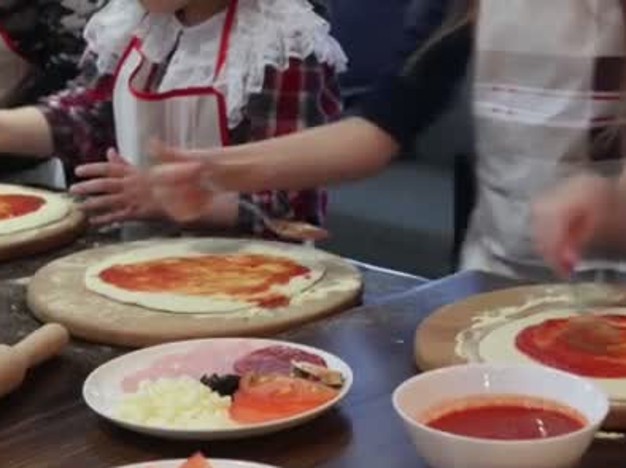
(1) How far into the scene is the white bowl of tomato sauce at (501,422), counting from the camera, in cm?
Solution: Close to 131 centimetres.
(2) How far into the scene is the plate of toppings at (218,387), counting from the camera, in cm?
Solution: Close to 139 centimetres.
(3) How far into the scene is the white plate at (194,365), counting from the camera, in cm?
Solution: Close to 147 centimetres.
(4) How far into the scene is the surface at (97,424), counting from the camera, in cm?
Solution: Close to 138 centimetres.
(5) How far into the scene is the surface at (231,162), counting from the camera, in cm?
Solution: Close to 190 centimetres.
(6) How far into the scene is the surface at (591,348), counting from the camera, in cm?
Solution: Close to 151 centimetres.
